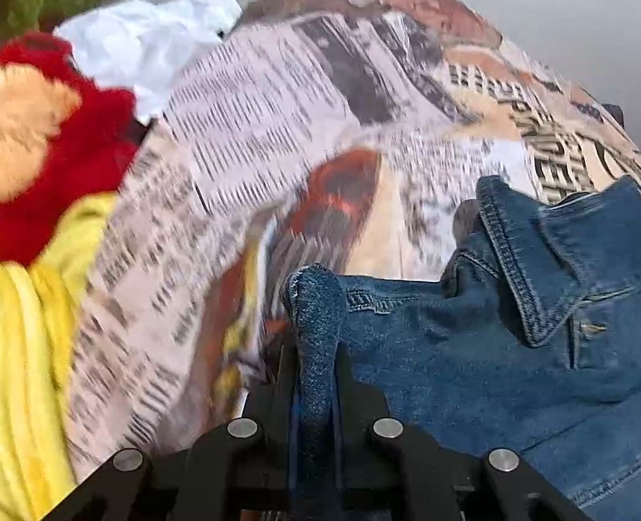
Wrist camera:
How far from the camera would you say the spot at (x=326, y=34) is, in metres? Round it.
The camera is 0.37 metres from the spot at (x=326, y=34).
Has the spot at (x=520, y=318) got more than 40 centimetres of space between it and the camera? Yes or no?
No.
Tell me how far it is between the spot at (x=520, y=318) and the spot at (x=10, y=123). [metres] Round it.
It's about 0.39 metres.
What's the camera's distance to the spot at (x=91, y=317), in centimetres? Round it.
It's 18 centimetres away.
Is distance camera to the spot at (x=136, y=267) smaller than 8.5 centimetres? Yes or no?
No.
